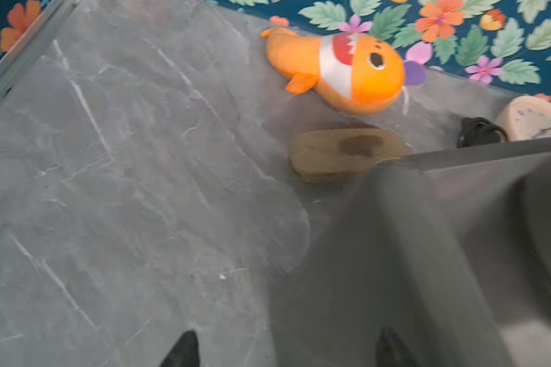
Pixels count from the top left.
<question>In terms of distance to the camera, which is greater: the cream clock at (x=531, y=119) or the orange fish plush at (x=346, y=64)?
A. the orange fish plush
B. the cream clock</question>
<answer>B</answer>
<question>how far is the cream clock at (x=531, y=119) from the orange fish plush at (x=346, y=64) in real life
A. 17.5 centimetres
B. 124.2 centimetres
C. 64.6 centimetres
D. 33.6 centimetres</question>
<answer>D</answer>
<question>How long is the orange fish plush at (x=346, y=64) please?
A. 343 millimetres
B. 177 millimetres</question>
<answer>B</answer>
